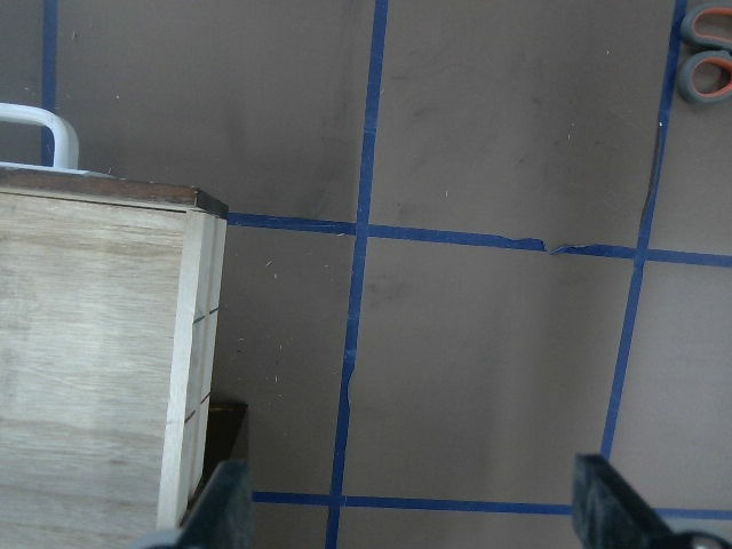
Pixel (328,520) is how far from pixel (636,90) in inches? No need to be exact. -> 18 inches.
camera to pixel (618,405) distance pls
In inches, please. No need to be exact. -> 19 inches.
farther from camera: pixel (65,236) or pixel (170,173)? -> Pixel (170,173).
Less than 30 inches between the lens and pixel (397,125)? Reply YES or NO. -> YES.
In this picture, how far from the camera is pixel (24,318) in inches? No need to be exact. -> 12 inches.
What's the distance from my viewpoint to pixel (636,90) in inches? No need to be exact. -> 17 inches.
Given 8 inches, is pixel (328,520) nearer the camera than that? Reply YES or NO. -> NO.
